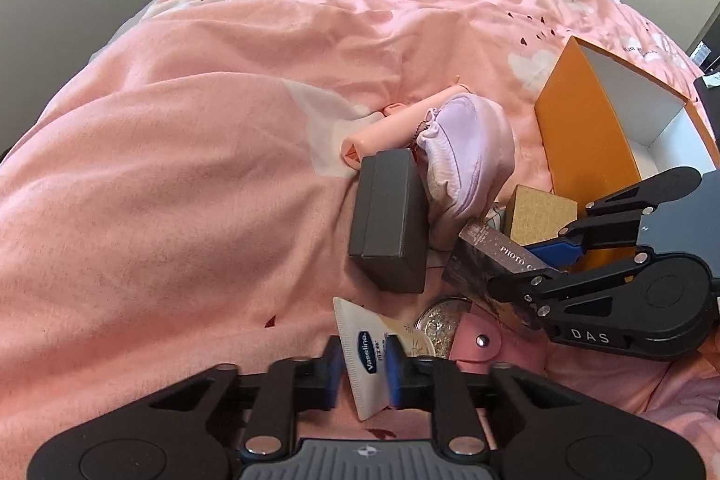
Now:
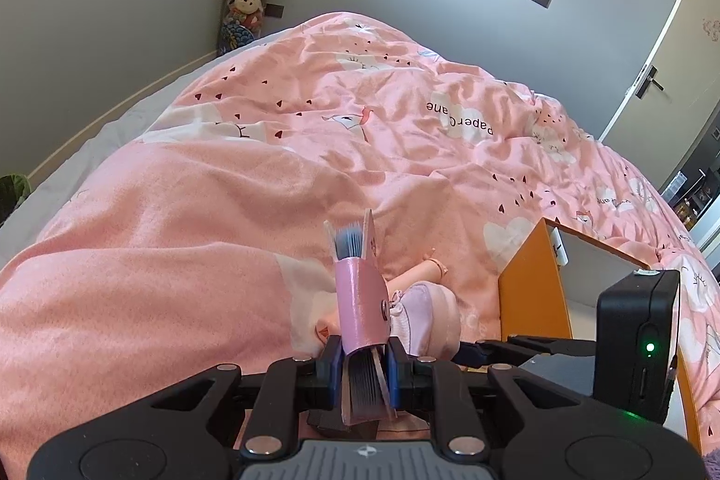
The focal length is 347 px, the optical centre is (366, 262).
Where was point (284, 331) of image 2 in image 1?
[302, 153]
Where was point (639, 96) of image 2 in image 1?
out of view
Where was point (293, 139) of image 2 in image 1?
[288, 0]
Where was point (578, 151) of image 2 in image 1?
[595, 3]
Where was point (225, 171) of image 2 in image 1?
[215, 21]
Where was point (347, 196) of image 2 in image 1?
[354, 31]
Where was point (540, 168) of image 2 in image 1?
[558, 12]
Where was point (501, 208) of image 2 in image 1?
[523, 41]
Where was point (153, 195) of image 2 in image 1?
[140, 53]
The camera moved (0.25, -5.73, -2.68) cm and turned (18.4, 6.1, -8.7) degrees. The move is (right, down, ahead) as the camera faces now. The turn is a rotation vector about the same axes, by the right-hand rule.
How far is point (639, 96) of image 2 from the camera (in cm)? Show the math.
In image 1: out of view, so can't triangulate
Depth by eye: about 152.6 cm
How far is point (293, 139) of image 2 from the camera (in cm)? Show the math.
In image 1: (288, 0)
Lens distortion: too large to triangulate
Depth by eye: about 44.3 cm
